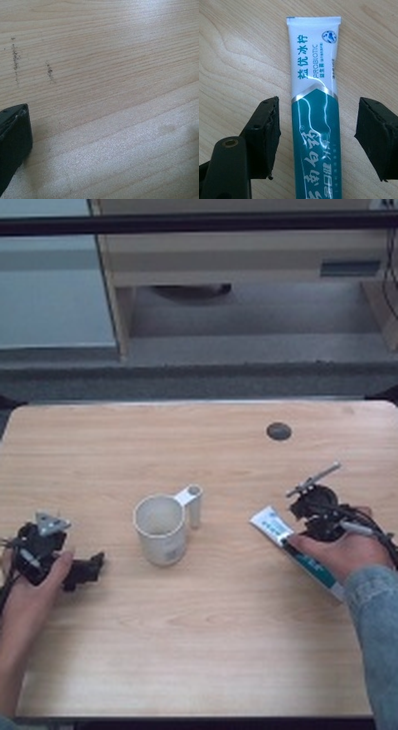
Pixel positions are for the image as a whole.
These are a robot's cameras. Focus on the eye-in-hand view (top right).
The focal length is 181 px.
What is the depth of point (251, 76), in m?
0.153
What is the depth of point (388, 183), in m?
0.141
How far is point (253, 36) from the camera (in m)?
0.159
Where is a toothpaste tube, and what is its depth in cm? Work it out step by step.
Position in the image: (315, 103)
Edges: (291, 107), (338, 107)
Span in pixels = 338 - 291 = 47 px
Actual span ~ 3.4 cm
Depth = focal length * actual span / span in pixels = 181 * 3.4 / 47 = 13.1 cm
